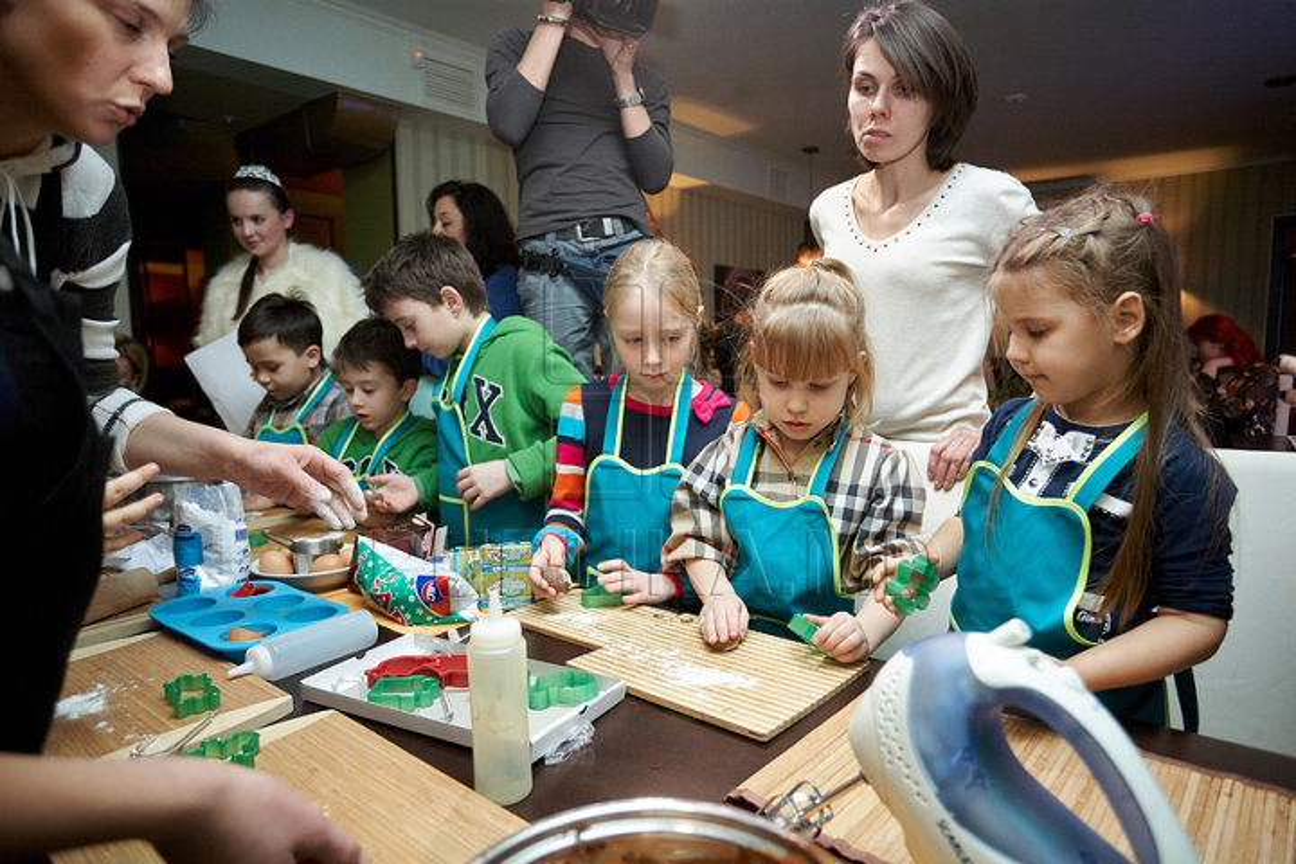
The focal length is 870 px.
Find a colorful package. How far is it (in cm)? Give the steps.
Location: (413, 585)
Edge pixels: (355, 560), (476, 612)
Span in the image = sqrt((476 - 355)^2 + (612 - 560)^2) = 132 px
Physical span: about 16.1 cm
Depth = focal length * physical span / span in the image = 870 * 16.1 / 132 = 106.1 cm
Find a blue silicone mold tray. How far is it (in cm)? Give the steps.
Location: (243, 614)
Edge pixels: (157, 621), (346, 607)
Span in the image = sqrt((346 - 157)^2 + (621 - 607)^2) = 190 px
Physical span: about 23.3 cm
Depth = focal length * physical span / span in the image = 870 * 23.3 / 190 = 106.7 cm
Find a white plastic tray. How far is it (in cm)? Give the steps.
Location: (429, 720)
Edge pixels: (303, 681), (616, 702)
Span in the image = sqrt((616 - 303)^2 + (702 - 681)^2) = 314 px
Physical span: about 29.5 cm
Depth = focal length * physical span / span in the image = 870 * 29.5 / 314 = 81.7 cm
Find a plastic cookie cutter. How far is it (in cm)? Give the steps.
Location: (423, 666)
Edge pixels: (366, 670), (467, 668)
Span in the image = sqrt((467 - 366)^2 + (670 - 668)^2) = 101 px
Physical span: about 10.1 cm
Depth = focal length * physical span / span in the image = 870 * 10.1 / 101 = 87.0 cm
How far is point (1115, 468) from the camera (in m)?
0.851
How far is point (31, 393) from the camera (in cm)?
42.0
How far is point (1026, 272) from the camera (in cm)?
88.3
